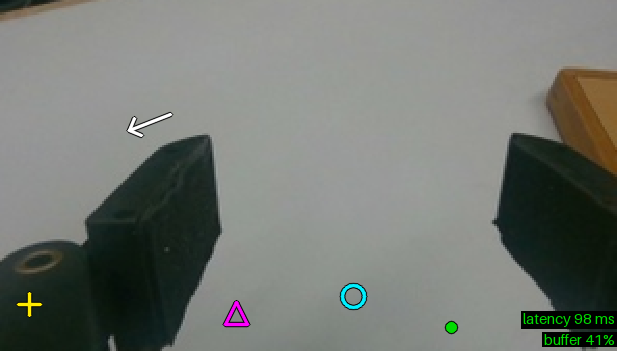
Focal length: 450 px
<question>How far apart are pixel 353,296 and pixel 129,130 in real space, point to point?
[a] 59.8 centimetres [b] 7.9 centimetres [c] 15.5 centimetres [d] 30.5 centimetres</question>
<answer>[c] 15.5 centimetres</answer>
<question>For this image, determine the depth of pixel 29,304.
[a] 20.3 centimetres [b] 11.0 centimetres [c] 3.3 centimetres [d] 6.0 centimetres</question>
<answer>[d] 6.0 centimetres</answer>
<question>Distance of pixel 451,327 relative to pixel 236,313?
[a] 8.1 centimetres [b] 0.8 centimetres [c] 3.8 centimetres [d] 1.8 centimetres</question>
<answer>[a] 8.1 centimetres</answer>
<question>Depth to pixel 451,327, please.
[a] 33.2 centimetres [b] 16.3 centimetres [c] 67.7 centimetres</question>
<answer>[b] 16.3 centimetres</answer>
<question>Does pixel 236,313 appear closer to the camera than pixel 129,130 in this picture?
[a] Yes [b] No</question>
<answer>[a] Yes</answer>
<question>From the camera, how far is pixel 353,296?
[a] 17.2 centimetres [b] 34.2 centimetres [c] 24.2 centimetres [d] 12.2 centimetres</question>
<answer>[a] 17.2 centimetres</answer>
